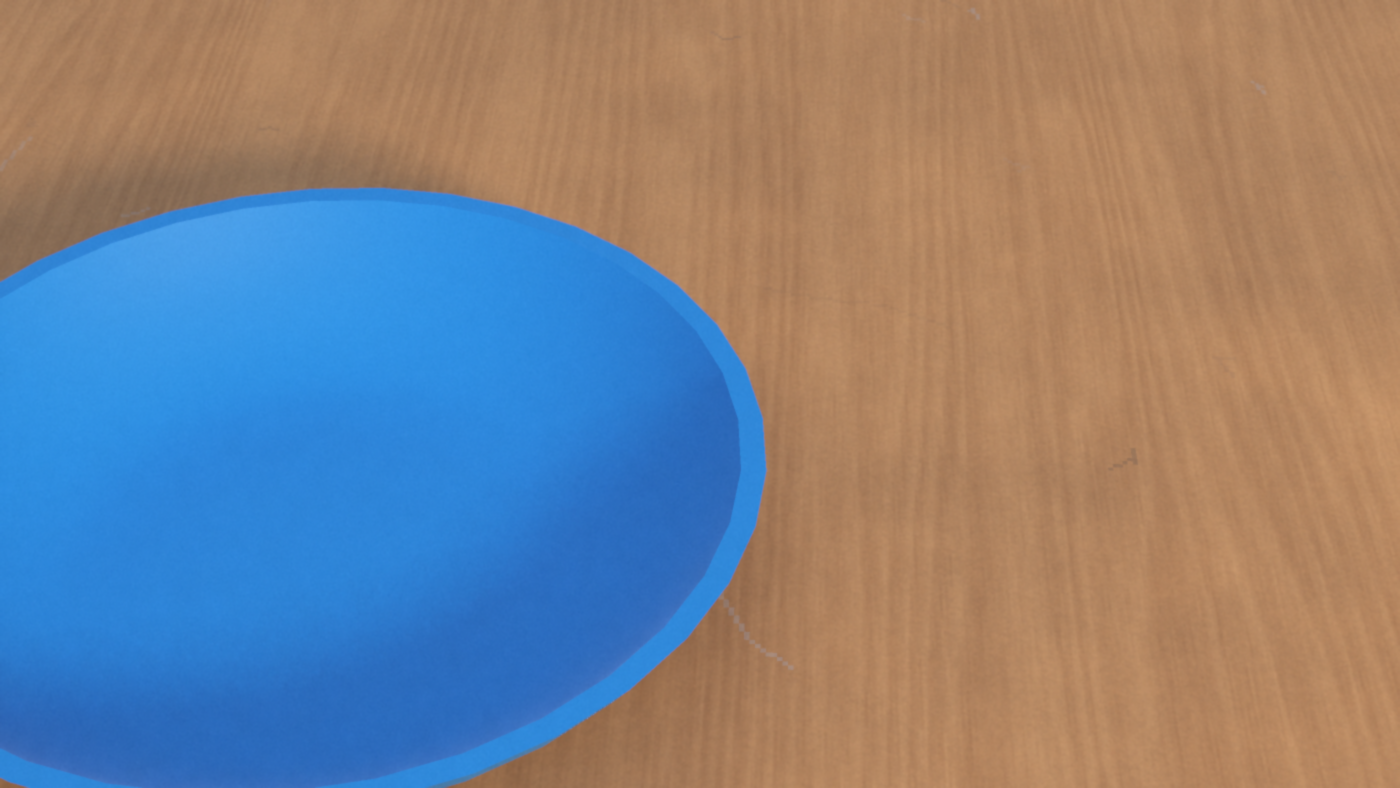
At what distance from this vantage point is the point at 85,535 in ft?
0.906

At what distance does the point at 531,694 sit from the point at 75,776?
0.171 feet

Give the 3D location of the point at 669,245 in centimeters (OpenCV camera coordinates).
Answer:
(-0.5, -2.2, 33.1)

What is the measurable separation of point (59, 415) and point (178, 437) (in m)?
0.015

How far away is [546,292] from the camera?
0.975ft

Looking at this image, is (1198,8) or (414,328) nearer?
(414,328)

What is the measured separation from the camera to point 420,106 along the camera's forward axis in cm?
36.1

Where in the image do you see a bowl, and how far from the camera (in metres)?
(350, 491), 0.282 metres

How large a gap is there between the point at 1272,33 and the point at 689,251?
0.119m

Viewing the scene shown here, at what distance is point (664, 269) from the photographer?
326 mm

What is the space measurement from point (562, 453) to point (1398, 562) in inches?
4.22

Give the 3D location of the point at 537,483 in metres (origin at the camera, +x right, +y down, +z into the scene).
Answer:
(-0.021, 0.012, 0.283)

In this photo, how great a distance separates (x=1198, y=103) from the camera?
0.361m

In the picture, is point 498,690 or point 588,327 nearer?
point 498,690

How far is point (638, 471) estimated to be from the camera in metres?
0.278

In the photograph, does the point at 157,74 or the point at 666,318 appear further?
the point at 157,74

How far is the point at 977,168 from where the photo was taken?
0.347m

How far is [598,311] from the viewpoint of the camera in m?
0.293
